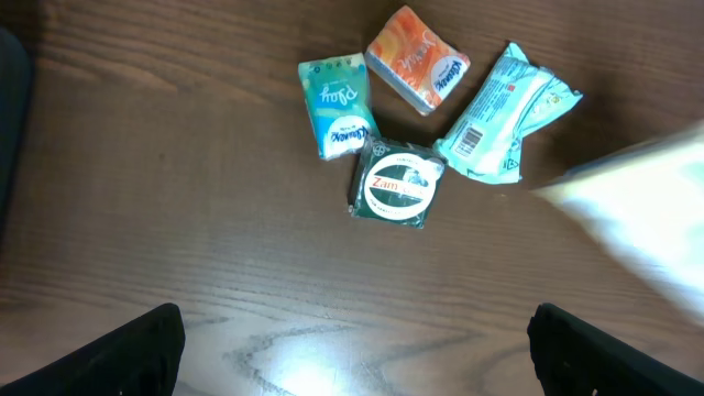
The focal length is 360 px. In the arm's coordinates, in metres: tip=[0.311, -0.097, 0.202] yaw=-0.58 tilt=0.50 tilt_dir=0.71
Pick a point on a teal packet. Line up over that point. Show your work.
Teal packet: pixel (524, 98)
Going straight down, the gripper lands at: (315, 242)
Gap right in the picture ≈ 0.164 m
Gap up in the picture ≈ 0.122 m
Picture right, in the arm's axes = (cos(yaw), sin(yaw)) = (cos(-0.58), sin(-0.58)) = (0.836, -0.548)
Picture up, in the arm's axes = (-sin(yaw), cos(yaw)) = (0.548, 0.836)
Move = gap right × picture right + gap up × picture up = 0.164 × (0.836, -0.548) + 0.122 × (0.548, 0.836) = (0.204, 0.012) m
New position = tip + move = (0.311, -0.097) + (0.204, 0.012) = (0.515, -0.085) m
Length of the move = √(0.204² + 0.012²) = 0.204 m
Lined up to begin with (within 0.02 m)? 0.204 ≥ 0.02, so no
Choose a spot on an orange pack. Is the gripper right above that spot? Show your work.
Orange pack: pixel (421, 66)
Going straight down, the gripper lands at: (315, 242)
Gap right in the picture ≈ 0.079 m
Gap up in the picture ≈ 0.144 m
Picture right, in the arm's axes = (cos(yaw), sin(yaw)) = (cos(-0.58), sin(-0.58)) = (0.836, -0.548)
Picture up, in the arm's axes = (-sin(yaw), cos(yaw)) = (0.548, 0.836)
Move = gap right × picture right + gap up × picture up = 0.079 × (0.836, -0.548) + 0.144 × (0.548, 0.836) = (0.145, 0.077) m
New position = tip + move = (0.311, -0.097) + (0.145, 0.077) = (0.456, -0.020) m
Length of the move = √(0.145² + 0.077²) = 0.164 m
Lined up (within 0.02 m)? 0.164 ≥ 0.02, so no
